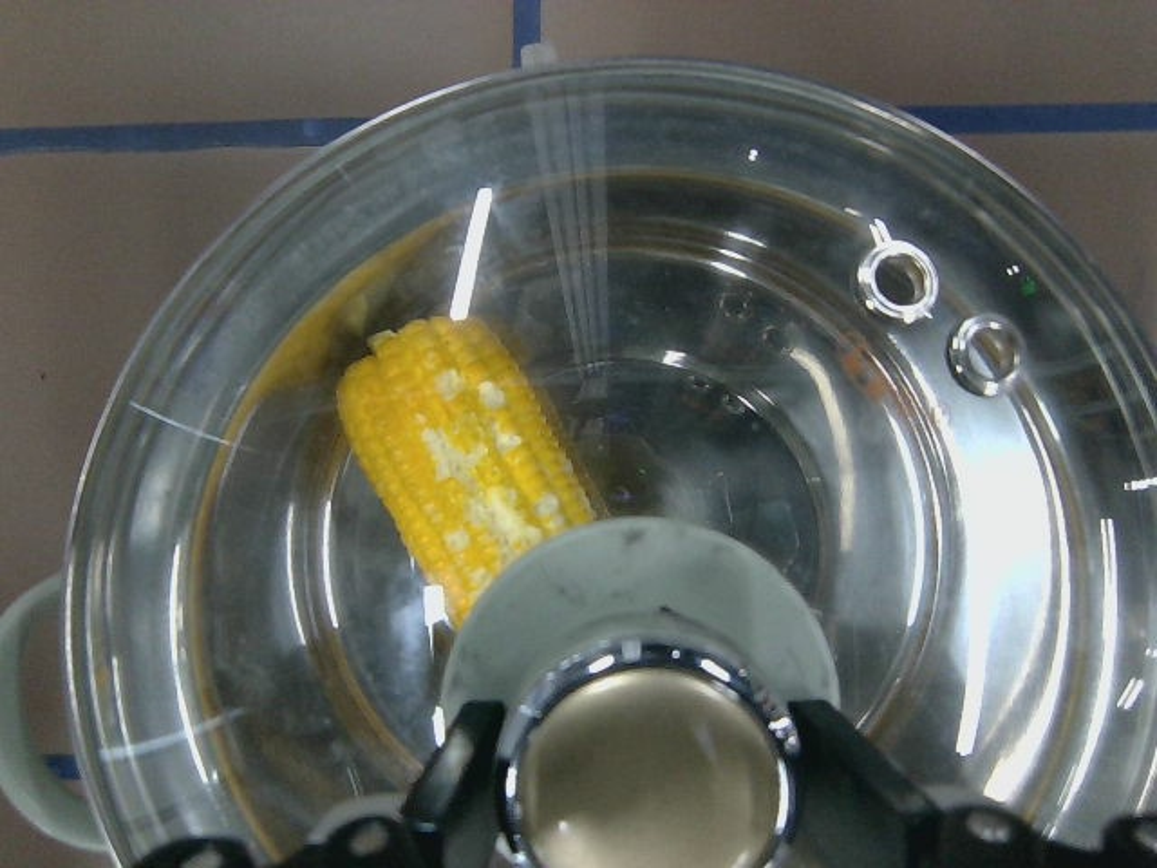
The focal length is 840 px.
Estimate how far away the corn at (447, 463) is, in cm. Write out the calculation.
True size ~ 4.9 cm
Endpoints: (382, 500), (543, 409)
Size in the image = sqrt((543 - 382)**2 + (500 - 409)**2) = 185 px
Distance = focal length * true size / size in the image = 840 * 4.9 / 185 = 22.2 cm
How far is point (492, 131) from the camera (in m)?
0.18
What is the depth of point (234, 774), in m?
0.20
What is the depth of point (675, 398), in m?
0.27
